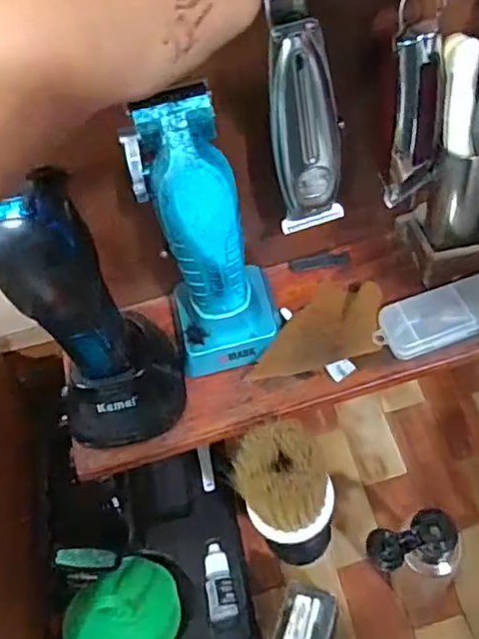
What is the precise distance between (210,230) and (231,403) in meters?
0.130

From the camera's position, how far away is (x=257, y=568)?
0.463 m

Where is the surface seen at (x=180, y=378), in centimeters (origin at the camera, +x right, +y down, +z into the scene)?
(-3.9, 3.9, 41.4)

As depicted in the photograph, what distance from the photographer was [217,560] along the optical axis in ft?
1.498

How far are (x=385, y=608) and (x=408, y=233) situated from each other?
0.267 m

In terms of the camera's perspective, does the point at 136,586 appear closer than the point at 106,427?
No

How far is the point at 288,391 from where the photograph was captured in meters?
0.410

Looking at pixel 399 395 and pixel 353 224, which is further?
pixel 399 395

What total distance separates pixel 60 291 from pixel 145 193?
6.9cm

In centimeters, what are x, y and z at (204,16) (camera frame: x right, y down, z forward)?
(-0.8, -7.0, 13.7)

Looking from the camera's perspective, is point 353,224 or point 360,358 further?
point 353,224

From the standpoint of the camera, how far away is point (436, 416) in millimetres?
510

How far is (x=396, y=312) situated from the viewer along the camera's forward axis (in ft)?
1.368

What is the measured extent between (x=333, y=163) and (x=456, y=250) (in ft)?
0.394

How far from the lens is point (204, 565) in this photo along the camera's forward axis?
1.492ft

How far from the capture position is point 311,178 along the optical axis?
1.155 feet

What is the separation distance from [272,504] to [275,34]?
25.2 centimetres

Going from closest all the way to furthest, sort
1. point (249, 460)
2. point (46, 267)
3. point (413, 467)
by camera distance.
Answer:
point (46, 267) → point (249, 460) → point (413, 467)

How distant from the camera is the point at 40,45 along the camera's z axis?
0.358 ft

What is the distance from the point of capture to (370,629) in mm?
435

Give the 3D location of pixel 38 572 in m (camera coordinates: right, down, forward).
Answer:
(-0.140, 0.175, 0.454)

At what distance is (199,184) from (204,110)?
1.49 inches

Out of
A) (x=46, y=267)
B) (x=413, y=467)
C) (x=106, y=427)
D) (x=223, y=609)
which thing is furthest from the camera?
(x=413, y=467)
